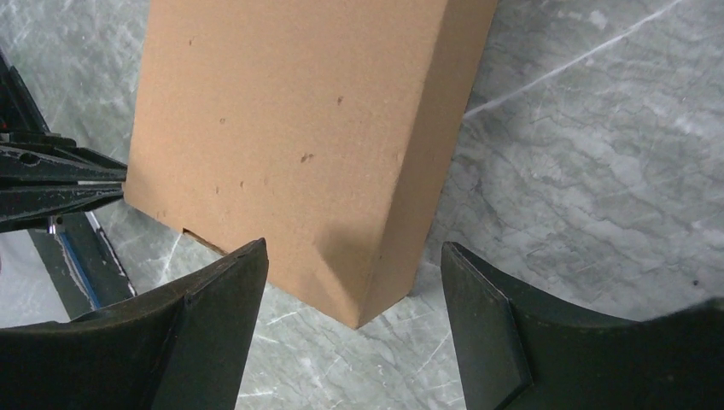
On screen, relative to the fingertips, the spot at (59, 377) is lower.
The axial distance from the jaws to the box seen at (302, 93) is 0.063 meters.
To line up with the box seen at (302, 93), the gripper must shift left.
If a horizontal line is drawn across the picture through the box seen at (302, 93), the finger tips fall below it.
